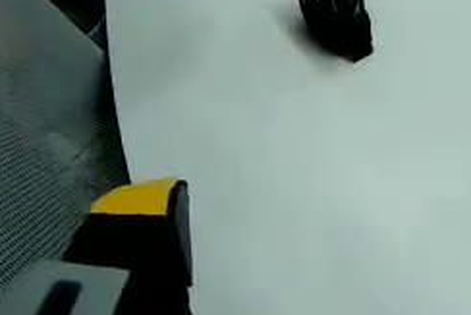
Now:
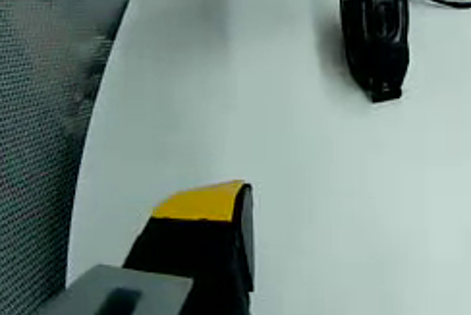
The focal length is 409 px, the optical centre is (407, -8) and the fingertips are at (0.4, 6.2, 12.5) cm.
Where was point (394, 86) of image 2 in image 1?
[366, 44]
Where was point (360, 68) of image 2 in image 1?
[332, 40]
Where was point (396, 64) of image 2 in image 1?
[363, 27]
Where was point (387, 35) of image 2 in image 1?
[351, 4]
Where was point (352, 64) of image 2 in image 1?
[322, 40]
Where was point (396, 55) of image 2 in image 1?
[360, 20]
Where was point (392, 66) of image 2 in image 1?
[360, 29]
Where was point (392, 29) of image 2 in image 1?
out of view
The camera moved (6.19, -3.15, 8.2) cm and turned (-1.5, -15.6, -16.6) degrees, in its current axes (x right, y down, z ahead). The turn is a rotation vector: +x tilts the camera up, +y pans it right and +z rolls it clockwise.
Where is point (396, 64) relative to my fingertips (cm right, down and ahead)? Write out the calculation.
Same point in image 1: (363, 27)
Lens distortion: small
Corrected for the turn = (363, 27) rotated by (1.5, 15.6, 16.6) degrees = (467, 19)
Disparity in x = 467 - 396 = 71 px
Pixels from centre = 467 - 407 = 60 px
Depth = (focal length * move right - pixels from centre * move ahead) / disparity = (409 * 6.19 - 60 * 8.2) / 71 = (2531.71 - 492) / 71 = 2039.71 / 71 = 28.7 cm
Right of the camera = (x - centre x) * depth / focal length = (396 - 407) * 28.7 / 409 = -0.8 cm
Down from the camera = (y - centre y) * depth / focal length = (64 - (-8)) * 28.7 / 409 = 5.1 cm
From the fingertips = (right, down, depth) - fingertips = (-0.8, 5.1, 28.7) - (0.4, 6.2, 12.5) = (-1.2, -1.1, 16.2) cm
If I closed now, would that point be between the fingertips? no
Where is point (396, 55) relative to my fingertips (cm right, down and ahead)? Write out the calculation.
Same point in image 1: (360, 20)
Lens distortion: small
Corrected for the turn = (360, 20) rotated by (1.5, 15.6, 16.6) degrees = (466, 11)
Disparity in x = 466 - 396 = 70 px
Pixels from centre = 466 - 407 = 59 px
Depth = (focal length * move right - pixels from centre * move ahead) / disparity = (409 * 6.19 - 59 * 8.2) / 70 = (2531.71 - 483.8) / 70 = 2047.91 / 70 = 29.3 cm
Right of the camera = (x - centre x) * depth / focal length = (396 - 407) * 29.3 / 409 = -0.8 cm
Down from the camera = (y - centre y) * depth / focal length = (55 - (-8)) * 29.3 / 409 = 4.5 cm
From the fingertips = (right, down, depth) - fingertips = (-0.8, 4.5, 29.3) - (0.4, 6.2, 12.5) = (-1.2, -1.7, 16.8) cm
If I closed now, would that point be between the fingertips? no
